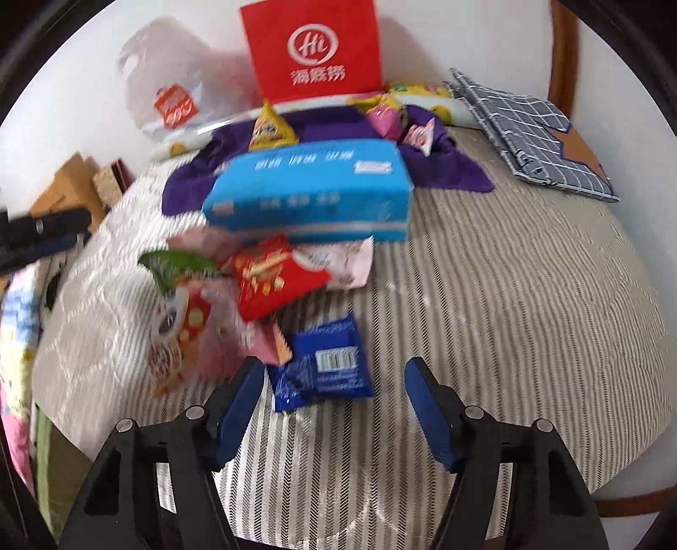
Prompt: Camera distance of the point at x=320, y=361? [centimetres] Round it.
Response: Roughly 14 cm.

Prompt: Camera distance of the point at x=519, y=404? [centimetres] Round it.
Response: Roughly 12 cm.

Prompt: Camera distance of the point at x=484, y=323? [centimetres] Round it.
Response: Roughly 15 cm.

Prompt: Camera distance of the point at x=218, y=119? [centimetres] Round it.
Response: Roughly 38 cm.

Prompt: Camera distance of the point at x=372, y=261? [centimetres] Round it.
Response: Roughly 19 cm.

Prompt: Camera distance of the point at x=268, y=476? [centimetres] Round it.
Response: Roughly 12 cm.

